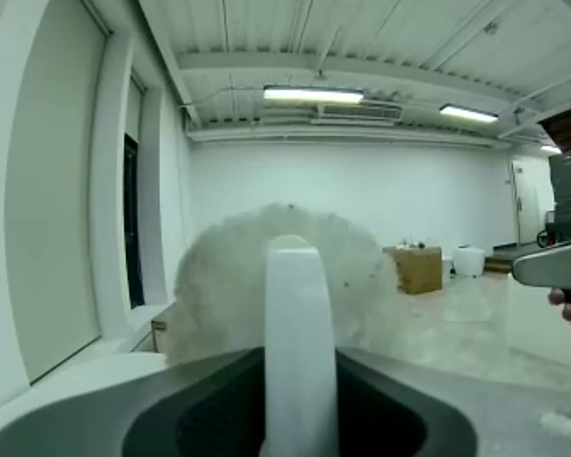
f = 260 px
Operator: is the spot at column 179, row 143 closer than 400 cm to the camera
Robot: yep
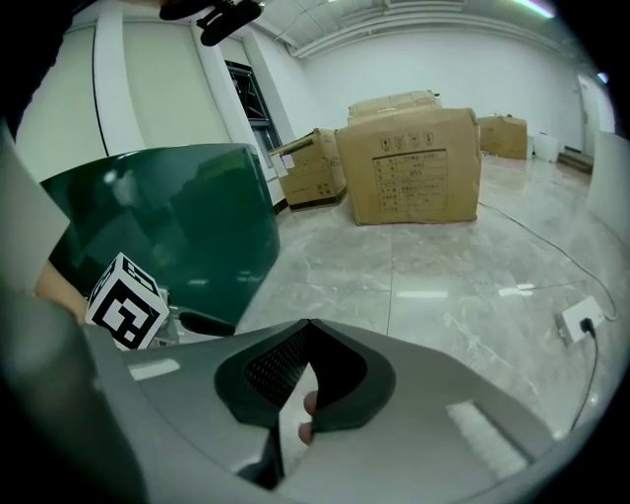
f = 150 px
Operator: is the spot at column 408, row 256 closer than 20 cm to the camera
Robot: nope
